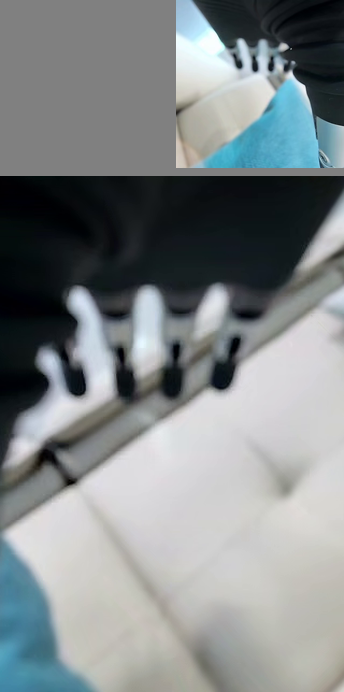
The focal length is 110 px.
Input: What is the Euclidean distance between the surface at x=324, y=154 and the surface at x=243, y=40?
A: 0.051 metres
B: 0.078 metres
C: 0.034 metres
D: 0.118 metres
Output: D: 0.118 metres
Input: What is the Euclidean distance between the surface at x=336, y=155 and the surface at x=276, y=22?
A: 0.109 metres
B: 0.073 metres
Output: A: 0.109 metres
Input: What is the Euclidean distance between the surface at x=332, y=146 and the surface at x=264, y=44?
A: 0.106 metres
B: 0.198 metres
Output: A: 0.106 metres
